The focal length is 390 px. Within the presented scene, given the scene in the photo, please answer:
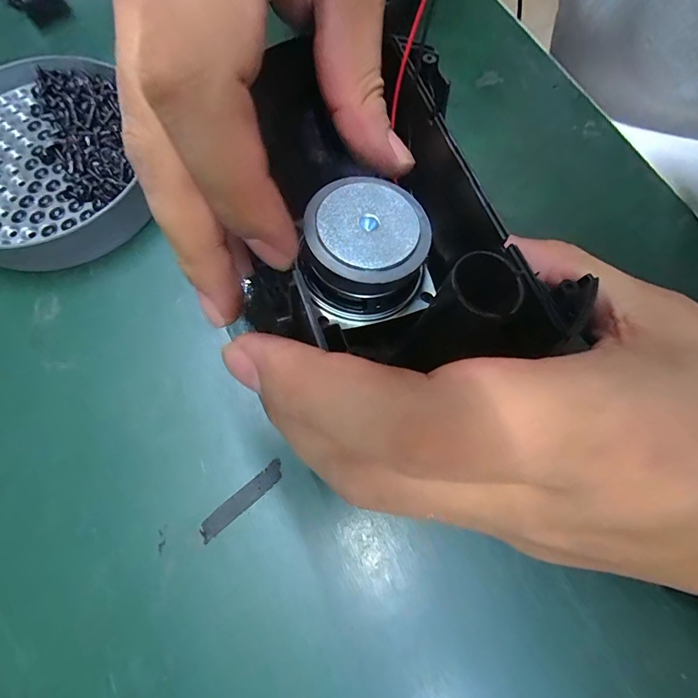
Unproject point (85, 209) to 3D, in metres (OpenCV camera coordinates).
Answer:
(-0.123, -0.065, 0.183)

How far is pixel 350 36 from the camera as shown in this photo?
122 millimetres

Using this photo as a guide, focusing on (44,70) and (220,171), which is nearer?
(220,171)

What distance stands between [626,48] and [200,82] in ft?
0.81

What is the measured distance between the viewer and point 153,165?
0.10 metres

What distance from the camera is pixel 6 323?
0.18 meters

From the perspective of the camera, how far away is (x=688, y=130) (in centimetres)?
19.9

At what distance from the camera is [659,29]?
192mm

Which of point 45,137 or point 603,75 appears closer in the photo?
point 45,137

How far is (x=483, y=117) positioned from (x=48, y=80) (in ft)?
0.75

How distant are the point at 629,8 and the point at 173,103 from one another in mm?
248

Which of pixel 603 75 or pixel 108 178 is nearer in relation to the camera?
pixel 108 178

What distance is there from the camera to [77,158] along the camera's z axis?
7.26 inches

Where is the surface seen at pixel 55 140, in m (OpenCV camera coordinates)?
(-0.145, -0.103, 0.193)

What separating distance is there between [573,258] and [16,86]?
0.28m

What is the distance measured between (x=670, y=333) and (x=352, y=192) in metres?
0.10

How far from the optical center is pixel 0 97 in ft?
0.67

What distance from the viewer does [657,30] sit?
193 millimetres

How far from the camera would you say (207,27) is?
0.08 meters

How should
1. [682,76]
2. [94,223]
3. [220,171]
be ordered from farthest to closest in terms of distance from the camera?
1. [682,76]
2. [94,223]
3. [220,171]

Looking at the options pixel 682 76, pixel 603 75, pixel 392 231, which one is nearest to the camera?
pixel 392 231

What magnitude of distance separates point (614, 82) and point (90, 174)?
0.28 meters

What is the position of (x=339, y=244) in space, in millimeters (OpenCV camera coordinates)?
(-3, -34, 129)
